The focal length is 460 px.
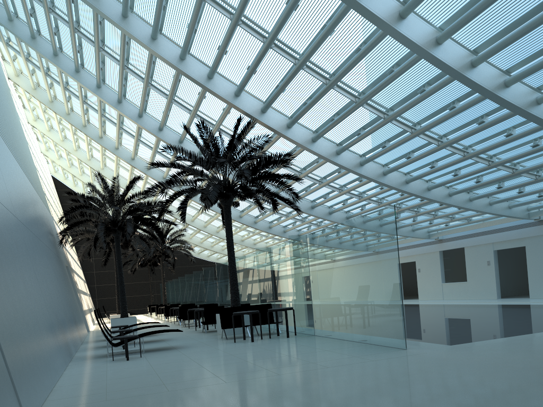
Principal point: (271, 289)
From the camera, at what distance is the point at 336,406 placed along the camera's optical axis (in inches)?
192

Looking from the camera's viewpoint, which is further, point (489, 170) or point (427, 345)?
point (489, 170)

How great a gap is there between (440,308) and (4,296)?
1651 centimetres

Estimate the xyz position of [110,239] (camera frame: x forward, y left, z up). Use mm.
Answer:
(23625, 8251, 2567)

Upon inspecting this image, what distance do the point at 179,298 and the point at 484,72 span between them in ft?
87.2

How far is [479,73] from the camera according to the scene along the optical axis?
9899mm

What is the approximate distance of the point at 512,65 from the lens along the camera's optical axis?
10053mm

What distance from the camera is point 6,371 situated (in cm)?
498

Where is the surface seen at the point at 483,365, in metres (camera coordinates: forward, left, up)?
(6.37, -2.92, -1.05)

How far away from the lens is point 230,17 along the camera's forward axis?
452 inches

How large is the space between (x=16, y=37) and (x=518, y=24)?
1806 centimetres

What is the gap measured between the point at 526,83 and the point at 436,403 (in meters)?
9.14

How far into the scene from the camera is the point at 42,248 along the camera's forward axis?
41.6 ft

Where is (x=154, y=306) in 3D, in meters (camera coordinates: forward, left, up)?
(36.51, 9.27, -1.31)

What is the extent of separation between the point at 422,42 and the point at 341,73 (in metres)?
2.55

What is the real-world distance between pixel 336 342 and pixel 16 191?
839 centimetres

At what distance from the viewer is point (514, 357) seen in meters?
6.76

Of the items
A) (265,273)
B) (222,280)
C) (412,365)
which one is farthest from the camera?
(222,280)

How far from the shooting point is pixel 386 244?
28.5 feet

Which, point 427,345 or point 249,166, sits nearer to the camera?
point 427,345

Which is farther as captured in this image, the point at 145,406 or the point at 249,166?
the point at 249,166

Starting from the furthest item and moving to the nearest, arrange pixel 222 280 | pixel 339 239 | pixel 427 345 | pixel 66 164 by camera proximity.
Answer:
1. pixel 66 164
2. pixel 222 280
3. pixel 339 239
4. pixel 427 345

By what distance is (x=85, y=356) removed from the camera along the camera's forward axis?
11.6 metres
